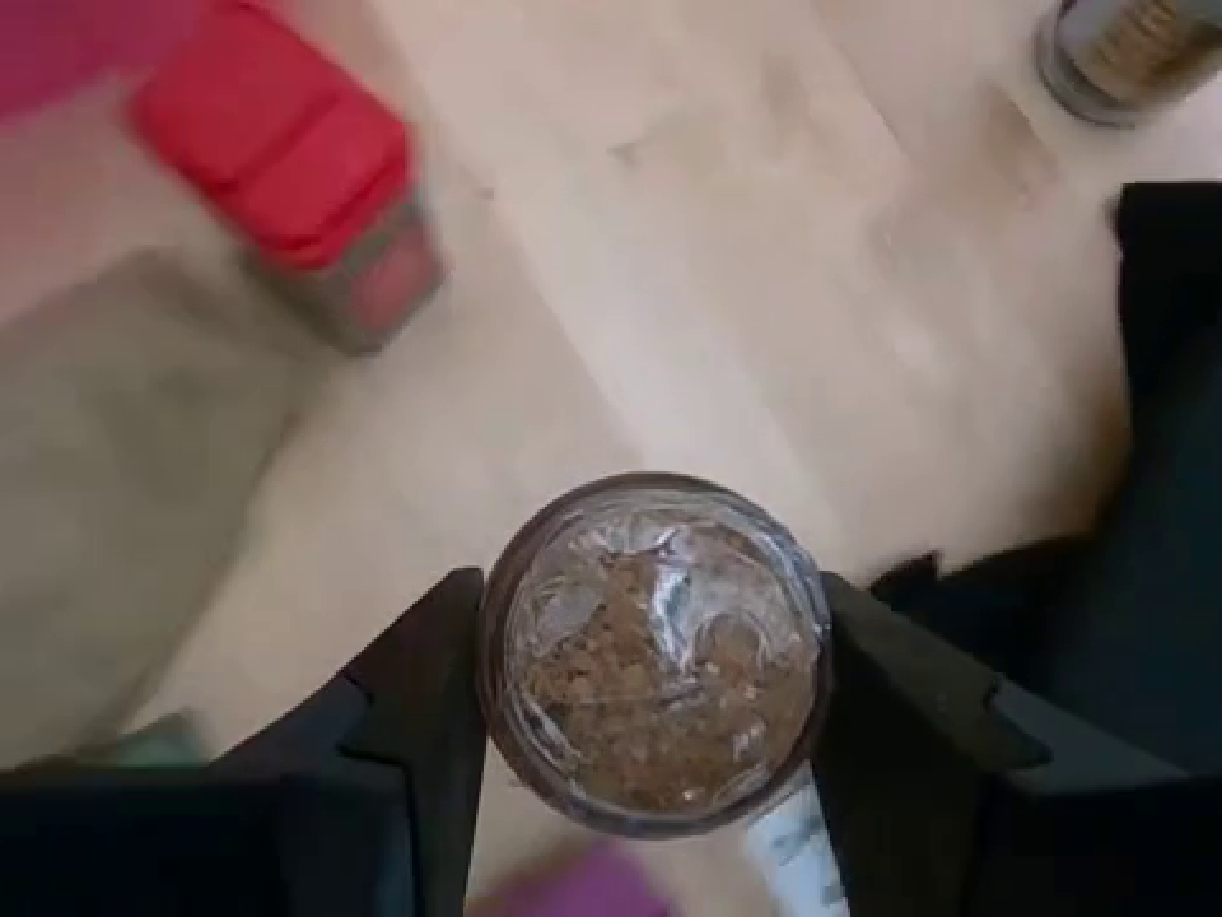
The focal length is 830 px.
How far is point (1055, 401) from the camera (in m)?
0.283
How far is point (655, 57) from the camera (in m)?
0.296
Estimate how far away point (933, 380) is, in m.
0.282
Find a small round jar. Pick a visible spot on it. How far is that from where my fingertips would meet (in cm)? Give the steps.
Where the fingertips would meet: pixel (652, 605), depth ≈ 10.9 cm
Small round jar: pixel (653, 607), depth ≈ 8.3 cm
Ahead = object depth − fingertip depth = 8.3 − 10.9 = -2.6 cm
Right of the fingertips ≈ -0.2 cm
Down from the fingertips ≈ -0.4 cm
Straight-line distance = √(ahead² + right² + down²) = √((-2.6)² + (-0.2)² + (-0.4)²) = 2.6 cm
